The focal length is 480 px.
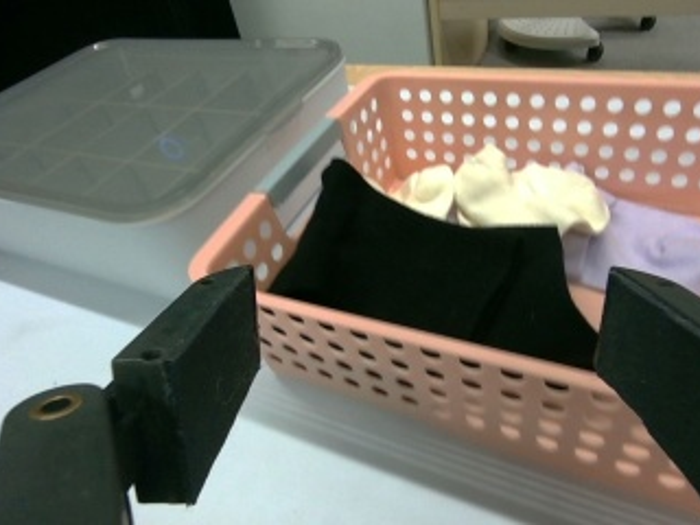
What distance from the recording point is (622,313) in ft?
0.284

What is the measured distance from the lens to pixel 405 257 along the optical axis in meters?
0.255

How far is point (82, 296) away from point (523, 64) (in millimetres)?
1820

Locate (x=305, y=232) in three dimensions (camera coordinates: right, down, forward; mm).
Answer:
(-23, -16, 258)

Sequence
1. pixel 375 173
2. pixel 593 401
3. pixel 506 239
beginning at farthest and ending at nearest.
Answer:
1. pixel 375 173
2. pixel 506 239
3. pixel 593 401

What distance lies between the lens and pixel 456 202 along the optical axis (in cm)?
29.4

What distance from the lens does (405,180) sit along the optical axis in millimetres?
373

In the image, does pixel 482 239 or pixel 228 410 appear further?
pixel 482 239

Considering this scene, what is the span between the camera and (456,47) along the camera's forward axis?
63.35 inches

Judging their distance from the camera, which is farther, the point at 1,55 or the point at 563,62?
the point at 563,62

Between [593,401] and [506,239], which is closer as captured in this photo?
[593,401]

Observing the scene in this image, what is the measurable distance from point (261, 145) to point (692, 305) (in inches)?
10.63

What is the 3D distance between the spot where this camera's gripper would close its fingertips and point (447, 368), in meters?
0.074

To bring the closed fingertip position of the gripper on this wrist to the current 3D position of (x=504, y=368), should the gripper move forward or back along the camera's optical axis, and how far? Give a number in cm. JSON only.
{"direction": "forward", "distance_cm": 4.7}

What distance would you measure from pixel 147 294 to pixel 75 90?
10.87 inches

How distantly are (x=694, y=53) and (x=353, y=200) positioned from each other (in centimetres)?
191.6

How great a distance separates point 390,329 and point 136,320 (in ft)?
0.700

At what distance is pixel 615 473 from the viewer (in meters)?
0.177

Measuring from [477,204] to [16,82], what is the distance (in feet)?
4.383

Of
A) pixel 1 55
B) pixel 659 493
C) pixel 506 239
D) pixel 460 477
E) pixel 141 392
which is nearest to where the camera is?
pixel 141 392

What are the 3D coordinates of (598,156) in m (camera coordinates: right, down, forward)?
(0.158, -0.068, 0.291)

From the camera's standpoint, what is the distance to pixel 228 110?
1.297ft

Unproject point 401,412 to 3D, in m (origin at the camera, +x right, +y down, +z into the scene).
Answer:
(0.025, 0.071, 0.225)

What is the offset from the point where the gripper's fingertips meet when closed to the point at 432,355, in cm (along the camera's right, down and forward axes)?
(1.3, 2.8, 6.3)

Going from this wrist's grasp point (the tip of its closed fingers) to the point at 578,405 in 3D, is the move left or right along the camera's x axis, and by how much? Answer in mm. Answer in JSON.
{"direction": "right", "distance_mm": 60}

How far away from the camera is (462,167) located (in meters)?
0.296

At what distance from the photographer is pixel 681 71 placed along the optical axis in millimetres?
1508
